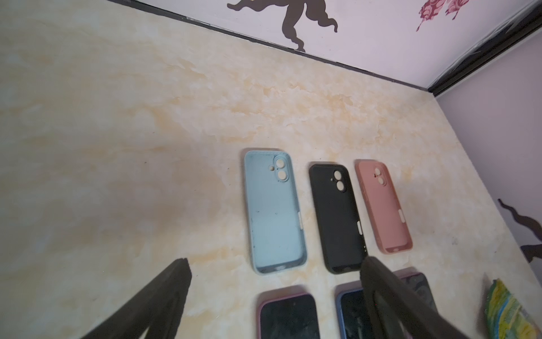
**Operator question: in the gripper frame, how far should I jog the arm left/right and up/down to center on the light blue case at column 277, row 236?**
Move the gripper 0.007 metres to the right and 0.105 metres down.

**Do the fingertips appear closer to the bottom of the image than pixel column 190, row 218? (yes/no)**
Yes.

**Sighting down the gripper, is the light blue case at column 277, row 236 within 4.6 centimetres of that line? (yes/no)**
no

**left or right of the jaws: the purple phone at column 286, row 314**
That's right.

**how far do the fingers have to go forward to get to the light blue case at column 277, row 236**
Still 0.119 metres.

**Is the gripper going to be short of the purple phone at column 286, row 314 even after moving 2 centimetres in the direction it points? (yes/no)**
yes

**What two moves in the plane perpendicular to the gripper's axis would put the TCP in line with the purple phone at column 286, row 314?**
Aligning the claw with the purple phone at column 286, row 314 in the gripper's own frame takes 0.016 metres to the right and 0.150 metres down.

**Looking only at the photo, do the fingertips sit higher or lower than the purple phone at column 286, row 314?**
In the photo, the fingertips appear higher than the purple phone at column 286, row 314.

